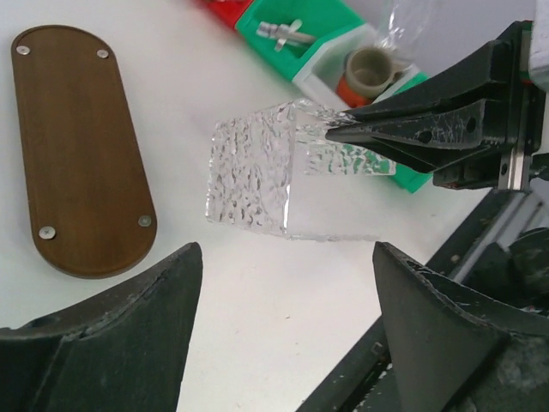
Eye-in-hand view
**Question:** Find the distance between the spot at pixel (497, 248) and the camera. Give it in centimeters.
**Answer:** approximately 54.2 cm

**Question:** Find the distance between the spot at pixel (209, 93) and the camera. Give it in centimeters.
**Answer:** approximately 50.4 cm

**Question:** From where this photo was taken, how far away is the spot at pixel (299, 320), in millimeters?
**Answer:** approximately 389 mm

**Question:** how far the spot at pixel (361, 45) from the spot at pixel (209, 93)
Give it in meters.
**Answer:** approximately 0.267 m

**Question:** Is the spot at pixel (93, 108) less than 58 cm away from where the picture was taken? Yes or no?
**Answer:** yes

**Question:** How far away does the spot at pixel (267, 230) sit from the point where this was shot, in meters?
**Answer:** approximately 0.222 m

